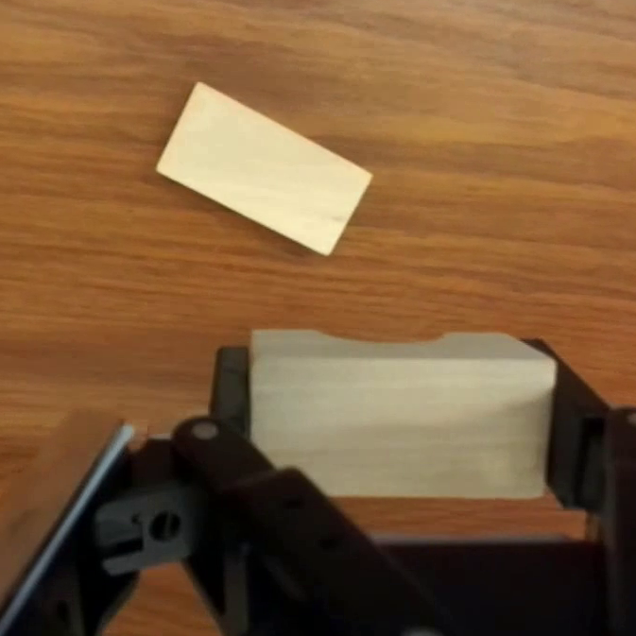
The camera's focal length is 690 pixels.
Give me the width of the block at (236, 157), please. [m] -> 0.030 m
How long is the block at (236, 157) (m)? -> Around 0.061 m long.
For this image, determine the depth of the block at (236, 157). [m] -> 0.215 m or so.
